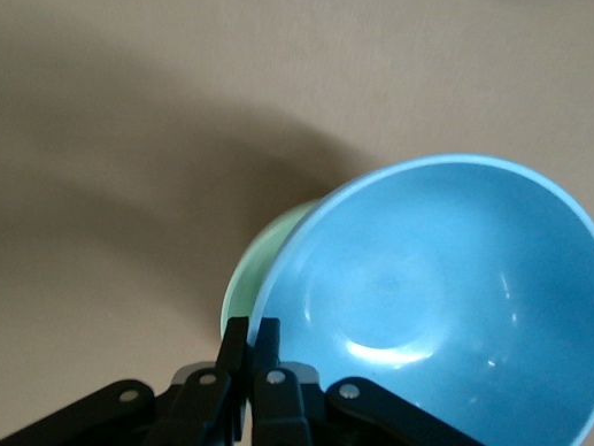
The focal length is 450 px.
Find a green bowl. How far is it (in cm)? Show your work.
Location: (261, 256)
Edges: (220, 329), (293, 208)
Size in the image = sqrt((293 - 220)^2 + (329 - 208)^2) = 141 px
Real size ≈ 7.9 cm
Depth = focal length * real size / size in the image = 450 * 7.9 / 141 = 25.2 cm
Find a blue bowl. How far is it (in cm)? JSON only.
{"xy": [450, 297], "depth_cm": 18.4}
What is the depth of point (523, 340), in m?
0.169
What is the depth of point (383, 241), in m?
0.179
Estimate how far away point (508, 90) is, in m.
0.275
